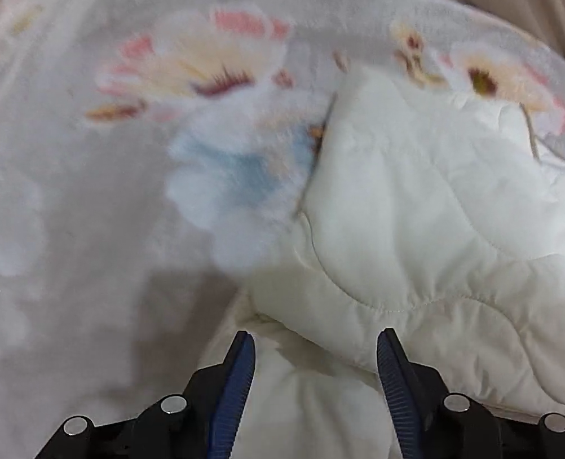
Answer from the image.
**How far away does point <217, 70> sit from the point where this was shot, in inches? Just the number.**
11.7

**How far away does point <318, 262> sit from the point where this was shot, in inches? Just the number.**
6.9

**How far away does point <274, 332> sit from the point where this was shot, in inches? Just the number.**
6.5

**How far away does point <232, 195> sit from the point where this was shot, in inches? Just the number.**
9.2

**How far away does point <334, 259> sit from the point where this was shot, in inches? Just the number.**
6.9

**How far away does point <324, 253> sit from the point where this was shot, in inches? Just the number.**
7.0

